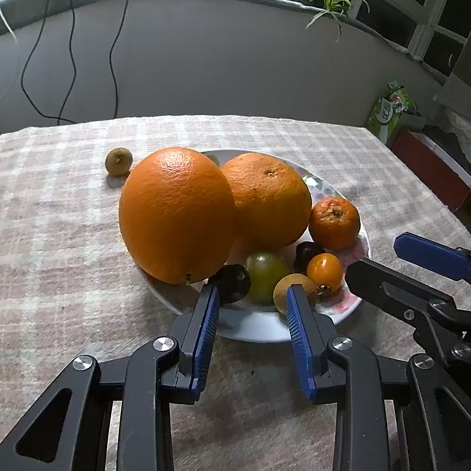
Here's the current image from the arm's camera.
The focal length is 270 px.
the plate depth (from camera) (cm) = 15
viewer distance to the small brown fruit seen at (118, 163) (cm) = 23
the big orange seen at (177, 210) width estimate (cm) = 6
